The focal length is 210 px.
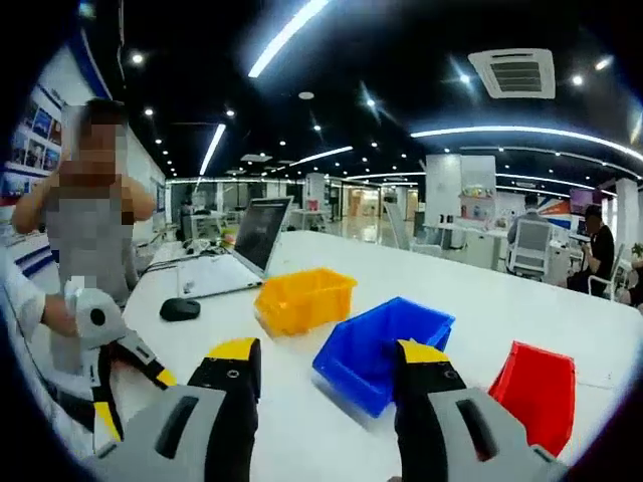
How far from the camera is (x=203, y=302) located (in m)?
0.43

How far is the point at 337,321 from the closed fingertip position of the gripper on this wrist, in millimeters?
292

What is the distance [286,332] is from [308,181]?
5044mm

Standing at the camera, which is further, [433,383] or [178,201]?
[178,201]

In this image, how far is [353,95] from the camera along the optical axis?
263.2 cm

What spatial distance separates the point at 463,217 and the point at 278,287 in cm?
380.3

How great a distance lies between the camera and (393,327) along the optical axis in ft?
1.03

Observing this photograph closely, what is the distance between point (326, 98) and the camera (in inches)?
108.69

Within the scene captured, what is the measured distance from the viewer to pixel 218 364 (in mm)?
74

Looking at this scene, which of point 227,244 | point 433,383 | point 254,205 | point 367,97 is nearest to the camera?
point 433,383

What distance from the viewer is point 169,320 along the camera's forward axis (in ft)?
1.08

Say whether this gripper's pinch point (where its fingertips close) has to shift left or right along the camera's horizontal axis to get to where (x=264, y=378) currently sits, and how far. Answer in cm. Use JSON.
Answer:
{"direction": "left", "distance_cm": 9.5}

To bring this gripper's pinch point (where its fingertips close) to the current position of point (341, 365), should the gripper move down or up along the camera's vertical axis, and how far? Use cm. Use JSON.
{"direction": "down", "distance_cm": 8.9}

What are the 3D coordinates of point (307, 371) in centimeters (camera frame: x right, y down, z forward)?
(-2.6, 18.2, 26.2)

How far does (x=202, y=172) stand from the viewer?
5.03 metres

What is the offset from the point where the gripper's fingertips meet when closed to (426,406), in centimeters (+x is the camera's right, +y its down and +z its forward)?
(2.3, 0.0, -7.8)

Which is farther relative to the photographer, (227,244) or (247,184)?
(247,184)

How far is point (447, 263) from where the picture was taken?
0.81 m

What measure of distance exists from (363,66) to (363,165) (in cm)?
307.3

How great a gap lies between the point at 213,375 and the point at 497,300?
2.112 feet

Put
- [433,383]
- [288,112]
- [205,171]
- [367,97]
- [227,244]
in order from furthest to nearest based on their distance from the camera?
[205,171] > [288,112] > [367,97] > [227,244] > [433,383]

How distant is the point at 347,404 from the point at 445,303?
37.3 cm

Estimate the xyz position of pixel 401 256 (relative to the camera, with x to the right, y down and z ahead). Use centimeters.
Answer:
(34.4, 6.0, 92.4)

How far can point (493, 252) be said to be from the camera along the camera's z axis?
225.2 cm

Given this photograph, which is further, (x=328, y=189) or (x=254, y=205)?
(x=328, y=189)

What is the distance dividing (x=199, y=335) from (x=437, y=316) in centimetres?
40.1

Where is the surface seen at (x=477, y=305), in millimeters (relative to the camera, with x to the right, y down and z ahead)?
(386, 159, 422)
